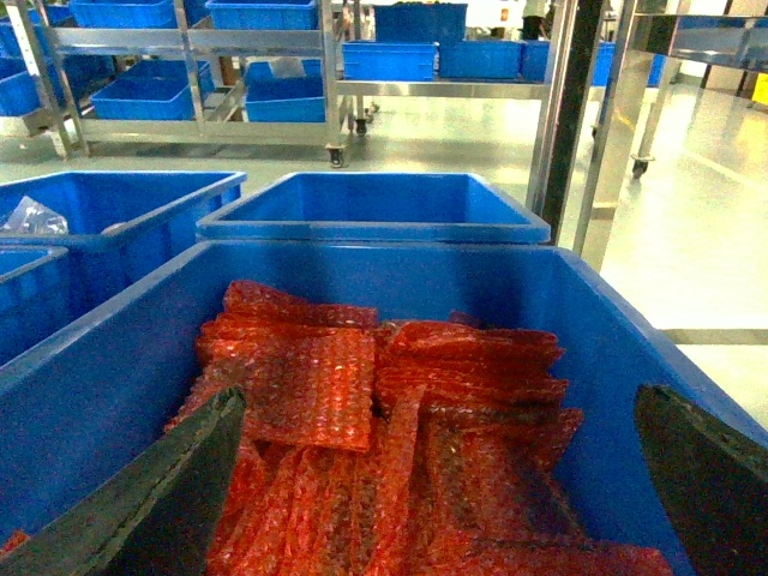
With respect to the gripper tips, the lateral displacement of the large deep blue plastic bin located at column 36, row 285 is 31.4 cm to the left.
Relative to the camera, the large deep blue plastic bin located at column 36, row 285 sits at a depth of 40.2 cm.
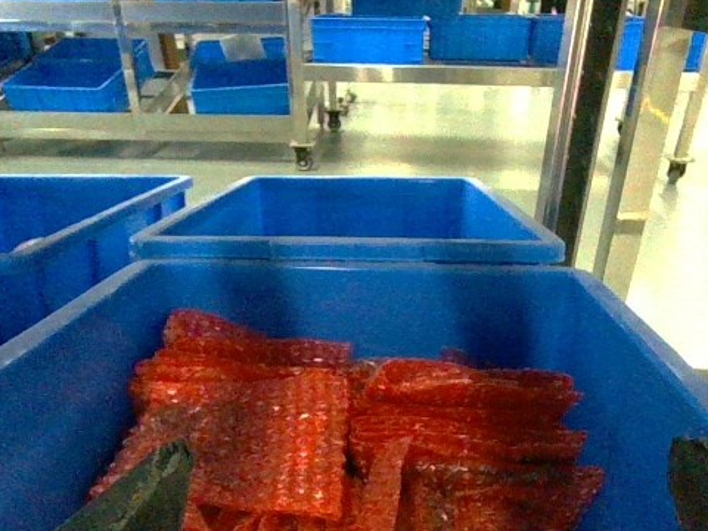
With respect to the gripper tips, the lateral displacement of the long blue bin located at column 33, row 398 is 18.6 cm to the left.
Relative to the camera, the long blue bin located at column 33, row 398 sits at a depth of 30.1 cm.
